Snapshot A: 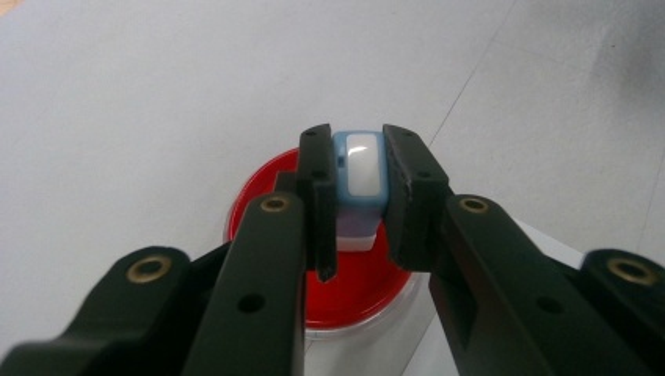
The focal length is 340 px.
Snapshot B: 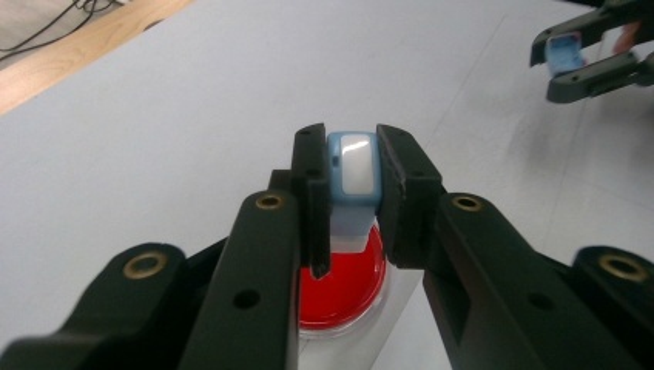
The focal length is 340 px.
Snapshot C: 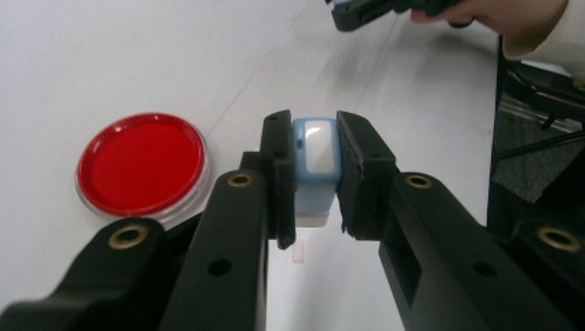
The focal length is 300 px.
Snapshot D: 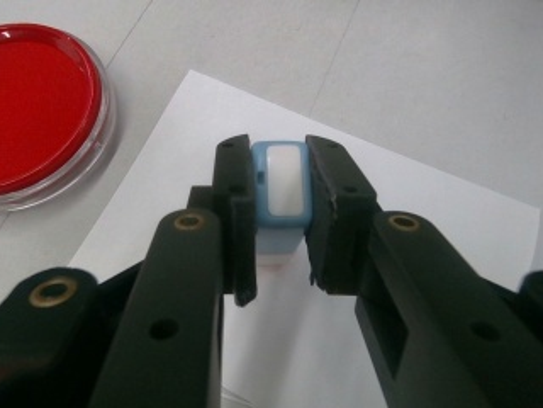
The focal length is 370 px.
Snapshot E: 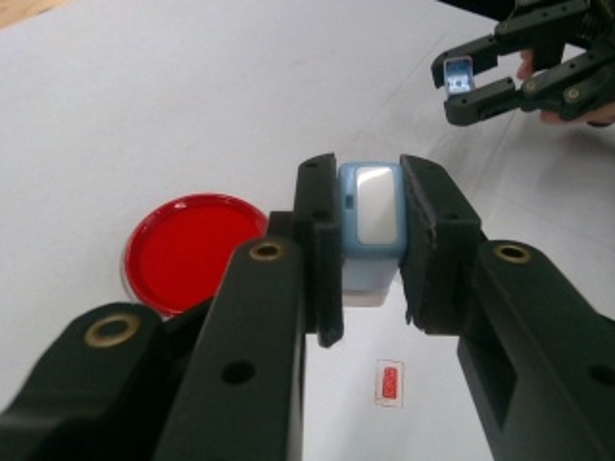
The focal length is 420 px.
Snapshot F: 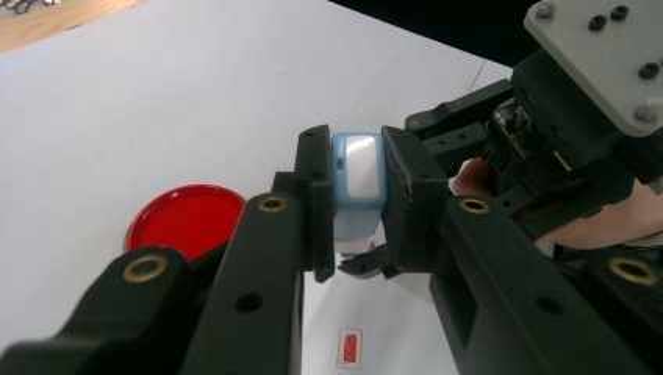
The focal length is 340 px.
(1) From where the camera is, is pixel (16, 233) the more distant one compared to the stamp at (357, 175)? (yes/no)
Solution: yes
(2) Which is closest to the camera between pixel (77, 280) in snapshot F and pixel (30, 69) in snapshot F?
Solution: pixel (77, 280) in snapshot F
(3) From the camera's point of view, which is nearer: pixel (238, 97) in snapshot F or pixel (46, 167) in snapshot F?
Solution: pixel (46, 167) in snapshot F
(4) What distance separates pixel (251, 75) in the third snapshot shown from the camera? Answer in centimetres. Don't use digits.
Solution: twenty-six centimetres
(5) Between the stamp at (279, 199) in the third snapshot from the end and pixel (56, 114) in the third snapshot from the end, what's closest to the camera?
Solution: the stamp at (279, 199) in the third snapshot from the end
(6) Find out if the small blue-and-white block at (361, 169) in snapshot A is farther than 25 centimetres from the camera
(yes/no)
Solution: no
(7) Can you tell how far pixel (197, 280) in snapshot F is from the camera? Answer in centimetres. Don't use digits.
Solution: seven centimetres
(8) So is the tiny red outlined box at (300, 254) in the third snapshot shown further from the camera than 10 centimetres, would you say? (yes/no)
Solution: yes
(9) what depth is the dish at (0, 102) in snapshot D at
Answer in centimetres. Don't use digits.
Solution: fourteen centimetres
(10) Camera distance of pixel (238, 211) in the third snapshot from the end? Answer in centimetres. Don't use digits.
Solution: eight centimetres
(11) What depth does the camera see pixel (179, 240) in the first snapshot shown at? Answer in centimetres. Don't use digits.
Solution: fifteen centimetres
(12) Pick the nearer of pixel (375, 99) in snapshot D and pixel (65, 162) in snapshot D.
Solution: pixel (65, 162) in snapshot D
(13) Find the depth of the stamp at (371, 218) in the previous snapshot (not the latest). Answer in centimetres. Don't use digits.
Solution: ten centimetres
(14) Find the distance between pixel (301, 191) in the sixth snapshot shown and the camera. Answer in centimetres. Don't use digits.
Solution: nine centimetres
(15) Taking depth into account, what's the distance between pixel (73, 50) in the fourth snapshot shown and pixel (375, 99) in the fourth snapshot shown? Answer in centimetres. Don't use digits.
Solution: thirteen centimetres
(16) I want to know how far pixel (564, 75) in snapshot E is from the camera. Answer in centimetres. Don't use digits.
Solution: twenty-two centimetres
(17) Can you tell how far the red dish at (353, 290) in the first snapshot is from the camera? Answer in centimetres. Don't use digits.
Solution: twelve centimetres
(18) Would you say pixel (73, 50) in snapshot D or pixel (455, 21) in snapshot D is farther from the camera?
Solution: pixel (455, 21) in snapshot D
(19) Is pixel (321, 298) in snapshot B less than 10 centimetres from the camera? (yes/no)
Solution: no
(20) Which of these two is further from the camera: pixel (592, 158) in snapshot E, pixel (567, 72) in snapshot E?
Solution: pixel (592, 158) in snapshot E
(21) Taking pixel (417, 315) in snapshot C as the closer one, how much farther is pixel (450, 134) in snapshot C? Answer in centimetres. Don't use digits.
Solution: seventeen centimetres
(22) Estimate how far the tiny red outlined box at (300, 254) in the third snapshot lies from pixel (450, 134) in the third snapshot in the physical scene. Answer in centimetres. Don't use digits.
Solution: sixteen centimetres
